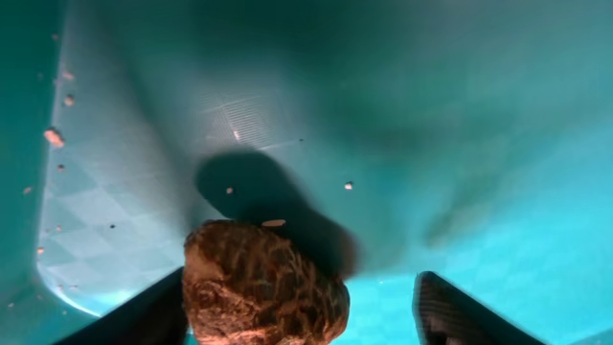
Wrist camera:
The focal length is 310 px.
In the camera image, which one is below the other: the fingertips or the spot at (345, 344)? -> The spot at (345, 344).
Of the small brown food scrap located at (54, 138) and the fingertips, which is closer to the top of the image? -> The small brown food scrap located at (54, 138).
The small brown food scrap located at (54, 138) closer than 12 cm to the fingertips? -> Yes.
